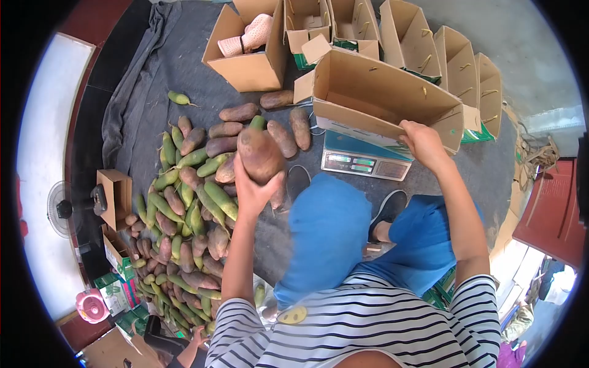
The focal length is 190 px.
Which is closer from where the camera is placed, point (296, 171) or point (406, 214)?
point (406, 214)

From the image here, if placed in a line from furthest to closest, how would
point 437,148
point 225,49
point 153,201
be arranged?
1. point 153,201
2. point 225,49
3. point 437,148

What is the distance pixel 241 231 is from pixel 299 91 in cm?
32.4

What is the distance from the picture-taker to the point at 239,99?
731 millimetres

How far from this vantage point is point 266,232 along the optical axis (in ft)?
2.491

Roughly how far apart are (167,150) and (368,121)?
890 millimetres

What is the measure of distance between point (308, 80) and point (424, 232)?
1.424ft

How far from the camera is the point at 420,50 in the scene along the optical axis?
52.5cm

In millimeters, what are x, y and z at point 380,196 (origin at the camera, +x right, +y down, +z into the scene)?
(303, 66, 716)

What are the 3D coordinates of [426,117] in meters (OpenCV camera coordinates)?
(0.386, -0.198, 0.485)

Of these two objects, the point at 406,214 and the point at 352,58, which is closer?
the point at 352,58

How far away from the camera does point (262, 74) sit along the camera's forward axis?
58.4cm

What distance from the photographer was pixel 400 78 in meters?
0.369

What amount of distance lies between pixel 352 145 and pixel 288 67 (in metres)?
0.452

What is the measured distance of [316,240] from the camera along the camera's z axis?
263 millimetres

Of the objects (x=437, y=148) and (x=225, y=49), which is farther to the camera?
(x=225, y=49)

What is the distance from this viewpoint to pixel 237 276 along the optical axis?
0.328 m

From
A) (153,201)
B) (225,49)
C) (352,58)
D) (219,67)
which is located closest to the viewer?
(352,58)

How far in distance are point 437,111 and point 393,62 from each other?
0.202 metres

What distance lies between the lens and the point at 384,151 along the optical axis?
23.58 inches

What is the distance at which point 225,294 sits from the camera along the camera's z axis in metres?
0.318

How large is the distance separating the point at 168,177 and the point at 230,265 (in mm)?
638

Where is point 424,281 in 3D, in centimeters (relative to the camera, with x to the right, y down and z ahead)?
(28.9, 24.7, 34.1)
